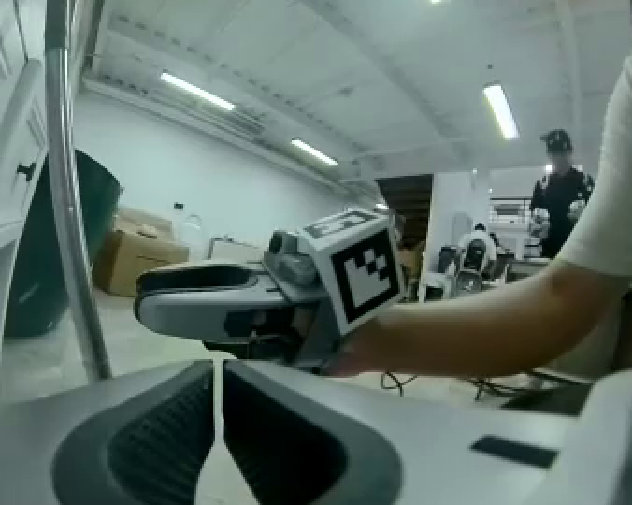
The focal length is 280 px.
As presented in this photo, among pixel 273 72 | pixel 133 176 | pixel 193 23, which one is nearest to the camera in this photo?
pixel 193 23

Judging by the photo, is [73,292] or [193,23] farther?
[193,23]

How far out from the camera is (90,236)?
2.345ft

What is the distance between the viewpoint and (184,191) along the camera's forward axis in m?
4.390

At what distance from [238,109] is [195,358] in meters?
4.191

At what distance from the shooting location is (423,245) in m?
5.553

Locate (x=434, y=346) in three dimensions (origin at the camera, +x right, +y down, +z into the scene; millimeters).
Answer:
(115, 89, 275)

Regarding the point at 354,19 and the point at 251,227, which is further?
the point at 251,227

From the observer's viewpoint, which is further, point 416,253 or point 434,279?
point 416,253

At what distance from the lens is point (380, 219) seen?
209 mm

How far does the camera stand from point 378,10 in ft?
7.311

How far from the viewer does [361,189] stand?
6.997 meters

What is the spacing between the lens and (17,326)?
1.946 feet

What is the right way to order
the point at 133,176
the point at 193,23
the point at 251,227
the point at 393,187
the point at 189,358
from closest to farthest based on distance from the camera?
the point at 189,358 < the point at 193,23 < the point at 133,176 < the point at 251,227 < the point at 393,187

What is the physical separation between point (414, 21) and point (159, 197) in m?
4.234

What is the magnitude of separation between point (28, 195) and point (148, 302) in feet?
1.384

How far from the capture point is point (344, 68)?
3151 millimetres

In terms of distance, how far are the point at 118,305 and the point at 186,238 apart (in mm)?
3307

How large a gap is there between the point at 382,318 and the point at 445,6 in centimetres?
308.7

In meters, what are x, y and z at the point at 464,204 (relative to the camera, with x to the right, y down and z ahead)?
(2.951, -0.862, 5.630)

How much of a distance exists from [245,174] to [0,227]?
17.417ft

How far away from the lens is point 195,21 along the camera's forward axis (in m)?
2.340

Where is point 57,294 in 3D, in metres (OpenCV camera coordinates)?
(-0.852, 0.175, 0.692)
